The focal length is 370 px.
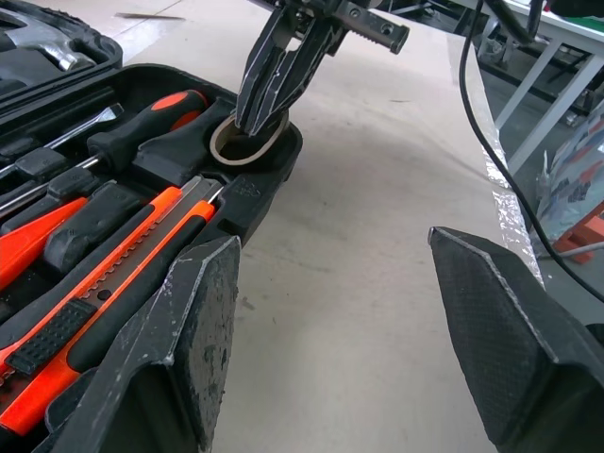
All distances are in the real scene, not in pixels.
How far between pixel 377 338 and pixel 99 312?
123 millimetres

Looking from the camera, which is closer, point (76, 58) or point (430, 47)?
point (76, 58)

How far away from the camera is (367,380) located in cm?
16.4

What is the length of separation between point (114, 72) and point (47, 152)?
8.7 centimetres

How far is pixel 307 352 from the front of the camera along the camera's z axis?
166mm

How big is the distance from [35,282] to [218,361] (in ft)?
0.384

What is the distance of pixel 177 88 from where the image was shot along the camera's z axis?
0.261 meters

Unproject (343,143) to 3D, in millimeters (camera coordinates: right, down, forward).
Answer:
(33, -67, 294)

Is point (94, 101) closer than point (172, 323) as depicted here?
No

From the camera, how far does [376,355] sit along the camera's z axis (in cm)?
17.3

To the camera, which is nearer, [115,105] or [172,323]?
[172,323]

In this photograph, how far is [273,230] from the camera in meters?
0.213

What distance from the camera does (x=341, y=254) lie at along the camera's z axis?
0.697 ft

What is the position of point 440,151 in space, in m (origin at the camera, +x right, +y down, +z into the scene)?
(0.121, -0.067, 0.322)

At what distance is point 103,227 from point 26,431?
3.14 inches

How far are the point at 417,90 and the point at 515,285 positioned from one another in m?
0.375

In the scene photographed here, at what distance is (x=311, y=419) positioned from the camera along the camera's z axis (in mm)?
147

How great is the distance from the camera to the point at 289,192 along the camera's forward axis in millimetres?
238

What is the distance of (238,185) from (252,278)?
0.051 meters

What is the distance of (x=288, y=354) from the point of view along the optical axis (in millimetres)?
163

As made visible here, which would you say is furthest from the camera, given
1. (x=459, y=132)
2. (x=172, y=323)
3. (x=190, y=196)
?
(x=459, y=132)

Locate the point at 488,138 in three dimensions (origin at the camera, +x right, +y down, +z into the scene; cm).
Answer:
(18.0, -8.7, 35.6)

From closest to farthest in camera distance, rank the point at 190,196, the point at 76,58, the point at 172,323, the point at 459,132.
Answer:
1. the point at 172,323
2. the point at 190,196
3. the point at 76,58
4. the point at 459,132
